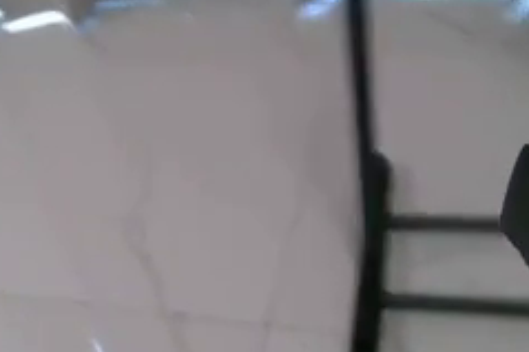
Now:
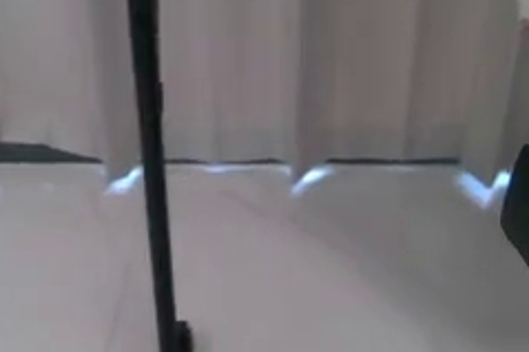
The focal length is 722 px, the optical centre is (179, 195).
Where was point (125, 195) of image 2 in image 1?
[320, 22]
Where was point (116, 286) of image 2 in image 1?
[312, 119]
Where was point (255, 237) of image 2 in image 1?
[465, 64]
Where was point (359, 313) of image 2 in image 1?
out of view
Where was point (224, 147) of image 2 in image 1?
out of view
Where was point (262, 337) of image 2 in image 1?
[468, 173]
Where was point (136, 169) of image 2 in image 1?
out of view
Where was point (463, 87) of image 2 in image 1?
out of view
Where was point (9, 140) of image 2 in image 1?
out of view
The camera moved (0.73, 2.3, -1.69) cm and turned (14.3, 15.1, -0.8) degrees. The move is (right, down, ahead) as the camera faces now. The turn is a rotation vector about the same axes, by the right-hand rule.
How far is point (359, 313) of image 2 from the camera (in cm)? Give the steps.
Same point in image 1: out of view, so can't triangulate
Depth ≈ 119.0 cm
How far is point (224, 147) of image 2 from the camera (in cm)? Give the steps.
Same point in image 1: out of view, so can't triangulate
Depth ≈ 160.8 cm
